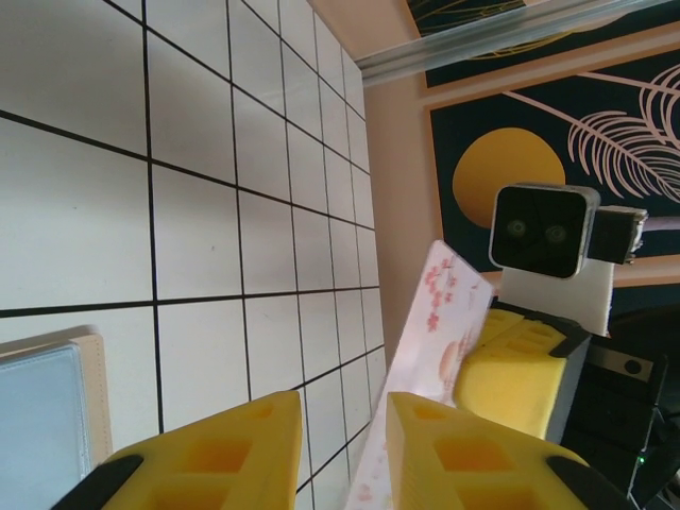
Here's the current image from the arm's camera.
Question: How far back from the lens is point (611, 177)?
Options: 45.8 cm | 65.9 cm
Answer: 65.9 cm

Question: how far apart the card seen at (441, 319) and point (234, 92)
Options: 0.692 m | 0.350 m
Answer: 0.350 m

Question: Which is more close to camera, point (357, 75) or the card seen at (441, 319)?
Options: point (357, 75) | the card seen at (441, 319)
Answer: the card seen at (441, 319)

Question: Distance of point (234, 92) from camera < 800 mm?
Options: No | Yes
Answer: Yes

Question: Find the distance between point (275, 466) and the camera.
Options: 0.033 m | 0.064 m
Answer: 0.064 m

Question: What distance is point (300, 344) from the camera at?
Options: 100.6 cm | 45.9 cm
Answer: 45.9 cm

